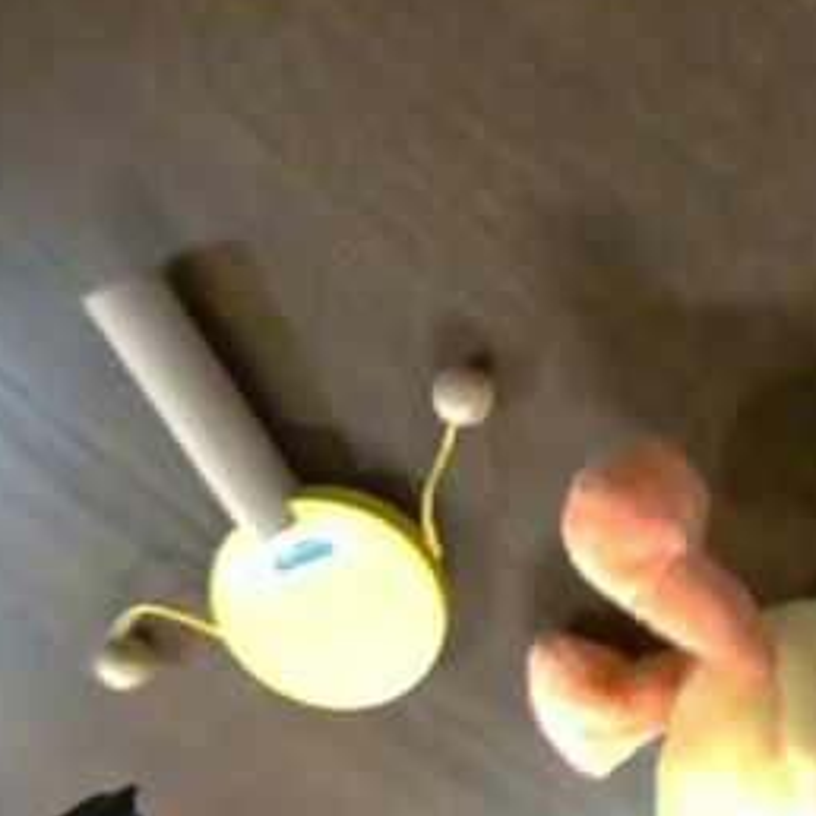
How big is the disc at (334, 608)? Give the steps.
Real span ≈ 4.5 cm
Edge pixels: (288, 529), (389, 701)
Apparent span = √((389 − 288)² + (701 − 529)²) = 199 px
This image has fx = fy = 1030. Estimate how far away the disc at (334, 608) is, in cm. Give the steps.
Depth = focal length × real span / apparent span = 1030 × 4.5 / 199 = 23.3 cm
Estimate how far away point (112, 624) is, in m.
0.24
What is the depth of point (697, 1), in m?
0.18
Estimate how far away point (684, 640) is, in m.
0.17
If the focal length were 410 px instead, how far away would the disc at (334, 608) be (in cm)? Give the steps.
Depth = focal length × real span / apparent span = 410 × 4.5 / 199 = 9.3 cm
